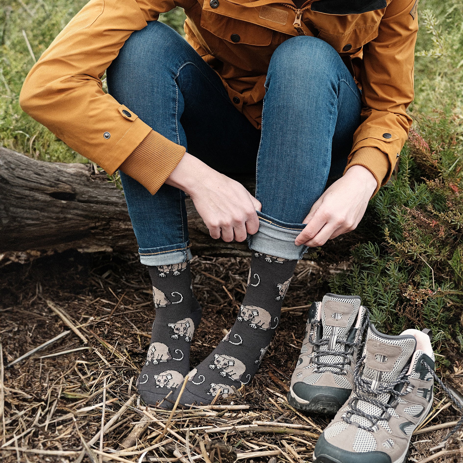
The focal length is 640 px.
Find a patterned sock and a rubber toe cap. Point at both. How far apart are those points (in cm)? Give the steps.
Patterned sock: pixel (244, 334), depth: about 113.7 cm
Rubber toe cap: pixel (321, 397), depth: about 106.3 cm
Offset in the image plane: about 15.7 cm
Depth offset = 113.7 - 106.3 = 7.4 cm
Total distance = sqrt(offset in the image plane^2 + depth offset^2) = sqrt(15.7^2 + 7.4^2) = 17.4 cm
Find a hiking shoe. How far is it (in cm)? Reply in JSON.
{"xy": [328, 354], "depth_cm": 111.3}
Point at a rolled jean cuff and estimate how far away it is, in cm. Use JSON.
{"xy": [277, 238], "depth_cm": 106.6}
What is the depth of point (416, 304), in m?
1.219
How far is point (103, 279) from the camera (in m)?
1.478
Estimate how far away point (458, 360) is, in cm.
117.9
